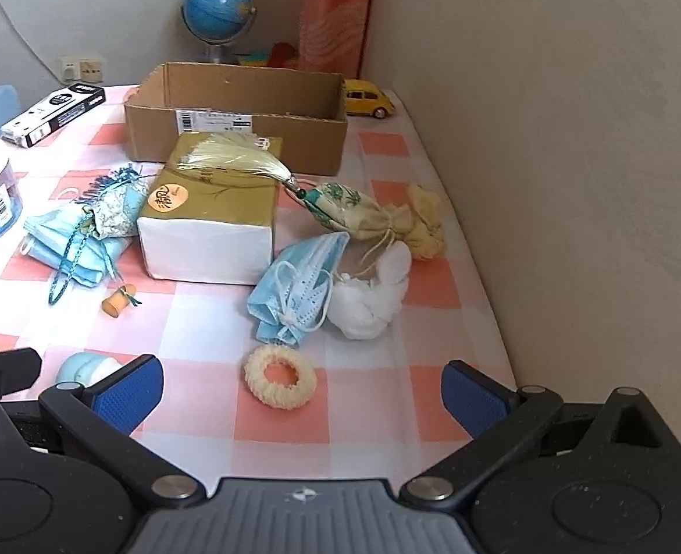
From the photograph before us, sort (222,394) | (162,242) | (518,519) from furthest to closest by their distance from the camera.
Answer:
(162,242)
(222,394)
(518,519)

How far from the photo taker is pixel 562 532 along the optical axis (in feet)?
0.15

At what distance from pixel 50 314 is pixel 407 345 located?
0.26 metres

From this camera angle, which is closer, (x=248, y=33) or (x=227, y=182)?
(x=227, y=182)

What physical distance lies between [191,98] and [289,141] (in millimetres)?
188

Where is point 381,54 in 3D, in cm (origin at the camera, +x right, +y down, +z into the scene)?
(8.7, -43.6, 77.5)

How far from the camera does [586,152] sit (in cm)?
23.2

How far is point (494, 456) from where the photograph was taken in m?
0.07

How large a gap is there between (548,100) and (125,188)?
1.088ft

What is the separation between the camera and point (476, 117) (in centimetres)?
38.9

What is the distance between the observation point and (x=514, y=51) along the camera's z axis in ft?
1.01

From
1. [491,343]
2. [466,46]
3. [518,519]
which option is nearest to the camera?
[518,519]

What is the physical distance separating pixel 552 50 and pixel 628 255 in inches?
6.37

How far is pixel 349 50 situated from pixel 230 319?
2.769 ft

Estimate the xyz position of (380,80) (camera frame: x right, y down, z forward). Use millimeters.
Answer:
(81, -378, 774)

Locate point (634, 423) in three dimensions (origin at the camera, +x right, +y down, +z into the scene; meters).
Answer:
(0.064, 0.032, 0.074)

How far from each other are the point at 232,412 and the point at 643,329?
23.6 cm

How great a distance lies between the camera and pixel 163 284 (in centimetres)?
31.0

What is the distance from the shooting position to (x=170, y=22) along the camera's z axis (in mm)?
1138

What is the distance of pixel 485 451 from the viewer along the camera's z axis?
0.222 ft

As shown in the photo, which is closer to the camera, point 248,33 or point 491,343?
point 491,343

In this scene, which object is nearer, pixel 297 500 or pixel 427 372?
pixel 297 500

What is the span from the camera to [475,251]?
38.8 cm
